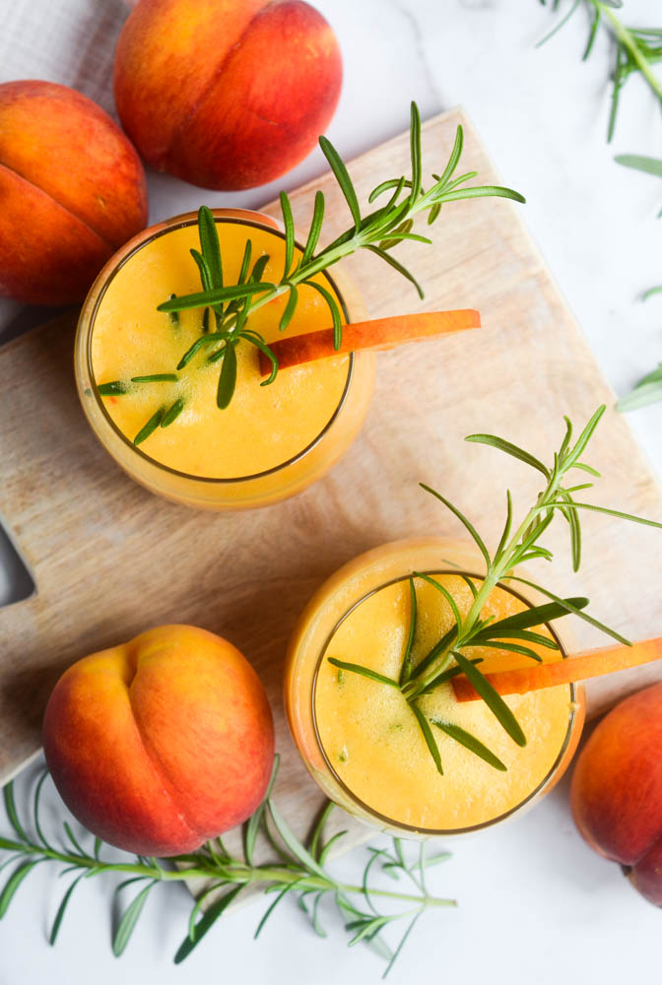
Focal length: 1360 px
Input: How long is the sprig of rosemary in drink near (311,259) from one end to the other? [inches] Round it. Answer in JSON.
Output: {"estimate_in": 5}
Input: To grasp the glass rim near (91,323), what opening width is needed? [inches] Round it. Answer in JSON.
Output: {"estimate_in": 3}
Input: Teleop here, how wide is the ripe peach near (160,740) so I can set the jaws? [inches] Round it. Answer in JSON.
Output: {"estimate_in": 3}
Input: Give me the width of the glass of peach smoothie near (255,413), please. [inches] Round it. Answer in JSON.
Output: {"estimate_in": 3}
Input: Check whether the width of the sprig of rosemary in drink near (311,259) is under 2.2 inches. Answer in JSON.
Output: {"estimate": true}
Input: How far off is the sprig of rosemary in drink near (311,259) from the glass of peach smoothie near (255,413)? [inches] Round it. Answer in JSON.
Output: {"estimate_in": 2}
